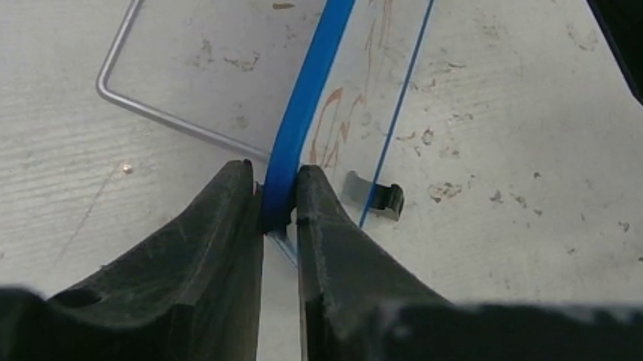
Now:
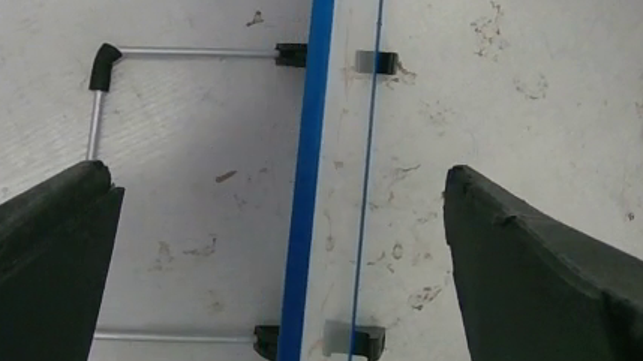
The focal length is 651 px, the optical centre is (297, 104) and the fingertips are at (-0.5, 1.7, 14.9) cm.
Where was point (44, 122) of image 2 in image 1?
out of view
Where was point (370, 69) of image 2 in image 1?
out of view
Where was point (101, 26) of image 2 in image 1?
out of view
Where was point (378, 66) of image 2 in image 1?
out of view
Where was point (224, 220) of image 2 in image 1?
[270, 45]
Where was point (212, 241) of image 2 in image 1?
[253, 59]
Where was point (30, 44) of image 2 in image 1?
out of view
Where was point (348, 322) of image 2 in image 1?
[369, 181]
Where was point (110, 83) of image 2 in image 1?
out of view
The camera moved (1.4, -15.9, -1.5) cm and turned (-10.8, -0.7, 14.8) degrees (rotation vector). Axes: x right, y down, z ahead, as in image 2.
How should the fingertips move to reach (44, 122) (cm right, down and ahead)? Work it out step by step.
In image 1: out of view, so can't triangulate
Depth ~ 34.2 cm
Right of the camera = (x - centre x) * depth / focal length = (44 - 297) * 34.2 / 651 = -13.3 cm
Down from the camera = (y - centre y) * depth / focal length = (122 - 104) * 34.2 / 651 = 0.9 cm
From the fingertips = (right, down, depth) - fingertips = (-13.3, 0.9, 34.2) - (-0.5, 1.7, 14.9) = (-12.8, -0.8, 19.3) cm
Is that point where the fingertips would close? no
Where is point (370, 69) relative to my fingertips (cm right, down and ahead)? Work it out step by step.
In image 1: out of view, so can't triangulate
Depth ~ 38.0 cm
Right of the camera = (x - centre x) * depth / focal length = (370 - 297) * 38.0 / 651 = 4.3 cm
Down from the camera = (y - centre y) * depth / focal length = (69 - 104) * 38.0 / 651 = -2.0 cm
From the fingertips = (right, down, depth) - fingertips = (4.3, -2.0, 38.0) - (-0.5, 1.7, 14.9) = (4.8, -3.7, 23.1) cm
Is that point where the fingertips would close? no
